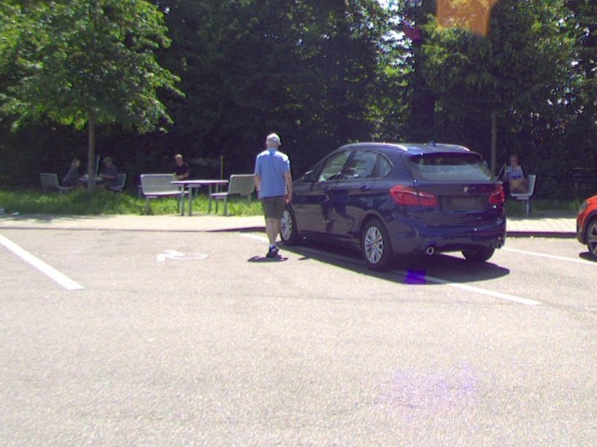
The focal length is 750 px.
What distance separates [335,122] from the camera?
91.9ft

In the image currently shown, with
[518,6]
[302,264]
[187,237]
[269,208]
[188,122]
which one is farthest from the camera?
[188,122]

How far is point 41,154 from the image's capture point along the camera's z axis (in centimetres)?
3186

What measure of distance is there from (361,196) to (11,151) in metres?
26.0

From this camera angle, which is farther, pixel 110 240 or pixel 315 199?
pixel 110 240

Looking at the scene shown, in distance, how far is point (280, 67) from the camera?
88.7 ft

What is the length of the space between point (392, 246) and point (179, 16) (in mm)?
20366

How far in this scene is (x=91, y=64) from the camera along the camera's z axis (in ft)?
61.1

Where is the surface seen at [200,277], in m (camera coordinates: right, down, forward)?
(-1.09, 0.58, 8.98)

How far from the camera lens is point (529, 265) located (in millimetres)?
9398

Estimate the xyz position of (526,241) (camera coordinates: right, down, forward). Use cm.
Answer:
(368, 31, 1171)

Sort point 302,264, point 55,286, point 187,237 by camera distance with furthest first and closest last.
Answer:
point 187,237
point 302,264
point 55,286

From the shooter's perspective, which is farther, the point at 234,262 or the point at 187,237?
the point at 187,237

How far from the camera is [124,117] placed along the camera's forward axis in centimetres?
1845

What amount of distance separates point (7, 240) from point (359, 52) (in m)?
16.8

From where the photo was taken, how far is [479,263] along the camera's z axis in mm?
9659

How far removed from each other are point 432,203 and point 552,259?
228 cm

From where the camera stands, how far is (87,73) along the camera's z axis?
61.1 ft

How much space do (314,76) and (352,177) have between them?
54.0 ft

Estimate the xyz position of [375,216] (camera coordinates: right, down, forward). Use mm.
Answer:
(1005, -81, 9572)

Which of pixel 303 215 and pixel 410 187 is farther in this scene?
pixel 303 215

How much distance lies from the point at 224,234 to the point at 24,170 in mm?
21735

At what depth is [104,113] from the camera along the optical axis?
1798 centimetres
